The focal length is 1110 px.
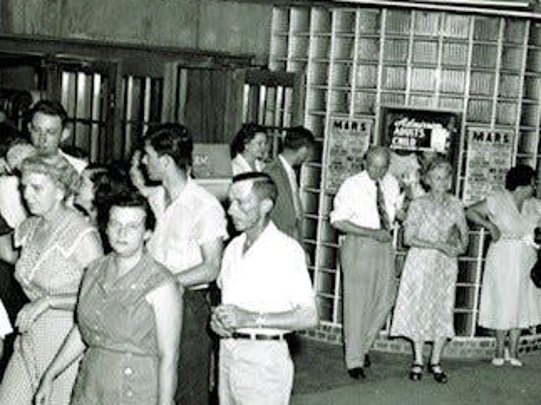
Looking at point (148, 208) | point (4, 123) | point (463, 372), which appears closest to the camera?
point (148, 208)

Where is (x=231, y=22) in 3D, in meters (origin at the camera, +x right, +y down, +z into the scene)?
(-0.39, -1.80, 11.23)

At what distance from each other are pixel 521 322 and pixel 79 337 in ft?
20.2

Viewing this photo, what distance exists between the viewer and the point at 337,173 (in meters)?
11.1

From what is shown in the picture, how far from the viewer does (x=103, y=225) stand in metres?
6.26

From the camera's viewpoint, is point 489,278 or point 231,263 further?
point 489,278

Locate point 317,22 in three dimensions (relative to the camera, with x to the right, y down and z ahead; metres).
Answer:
(0.47, -1.81, 11.26)

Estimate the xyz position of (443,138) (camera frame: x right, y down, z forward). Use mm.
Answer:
(1651, -616, 10654)

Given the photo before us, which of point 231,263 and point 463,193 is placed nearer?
point 231,263

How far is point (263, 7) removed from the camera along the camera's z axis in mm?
11427

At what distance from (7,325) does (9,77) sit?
5731 millimetres

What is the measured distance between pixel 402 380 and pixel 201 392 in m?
3.69

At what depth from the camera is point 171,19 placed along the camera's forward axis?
1082 centimetres

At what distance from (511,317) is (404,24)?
299 centimetres

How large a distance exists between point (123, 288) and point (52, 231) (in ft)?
2.55

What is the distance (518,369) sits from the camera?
10512 mm

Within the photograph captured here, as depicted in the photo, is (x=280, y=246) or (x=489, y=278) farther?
(x=489, y=278)

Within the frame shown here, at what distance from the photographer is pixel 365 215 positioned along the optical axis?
964cm

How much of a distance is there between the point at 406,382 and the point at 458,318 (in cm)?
149

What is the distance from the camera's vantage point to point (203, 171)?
8829mm

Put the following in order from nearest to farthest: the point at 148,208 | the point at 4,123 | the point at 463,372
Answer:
1. the point at 148,208
2. the point at 4,123
3. the point at 463,372

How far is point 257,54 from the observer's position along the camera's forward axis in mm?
11423

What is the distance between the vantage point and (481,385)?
977 centimetres
